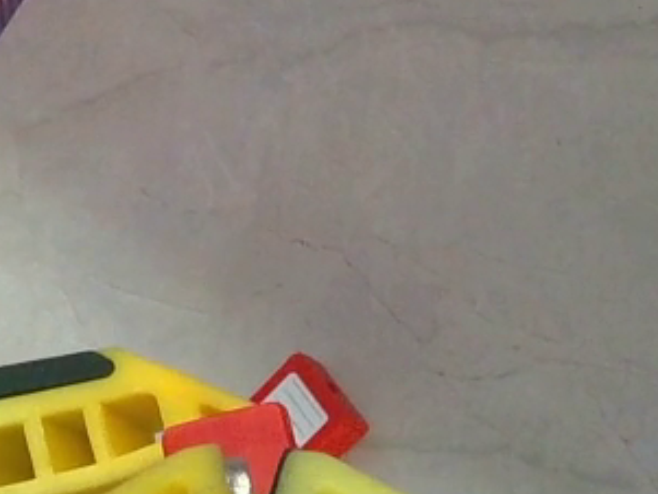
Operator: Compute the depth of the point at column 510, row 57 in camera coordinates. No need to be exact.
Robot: 38 cm.
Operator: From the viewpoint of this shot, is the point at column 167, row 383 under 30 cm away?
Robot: Yes.
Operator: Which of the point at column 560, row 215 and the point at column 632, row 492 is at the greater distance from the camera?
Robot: The point at column 560, row 215.
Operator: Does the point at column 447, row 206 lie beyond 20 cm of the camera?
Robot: Yes.
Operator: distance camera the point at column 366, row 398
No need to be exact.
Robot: 35 cm.
